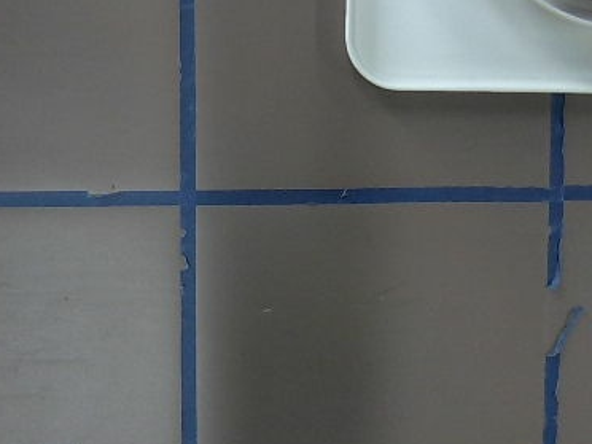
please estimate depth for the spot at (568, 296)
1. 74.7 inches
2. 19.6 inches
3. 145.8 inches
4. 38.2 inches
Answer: 2. 19.6 inches
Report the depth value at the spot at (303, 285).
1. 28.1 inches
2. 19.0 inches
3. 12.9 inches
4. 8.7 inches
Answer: 2. 19.0 inches
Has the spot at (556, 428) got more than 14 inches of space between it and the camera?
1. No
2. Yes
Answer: 2. Yes
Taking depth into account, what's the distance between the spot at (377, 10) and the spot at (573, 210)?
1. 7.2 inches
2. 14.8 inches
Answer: 1. 7.2 inches
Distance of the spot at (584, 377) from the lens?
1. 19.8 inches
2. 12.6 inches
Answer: 1. 19.8 inches
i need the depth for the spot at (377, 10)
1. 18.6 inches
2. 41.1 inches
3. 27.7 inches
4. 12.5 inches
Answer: 1. 18.6 inches
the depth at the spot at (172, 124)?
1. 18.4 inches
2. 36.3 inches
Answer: 1. 18.4 inches
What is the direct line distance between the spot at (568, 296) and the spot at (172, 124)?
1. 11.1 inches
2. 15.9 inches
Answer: 1. 11.1 inches
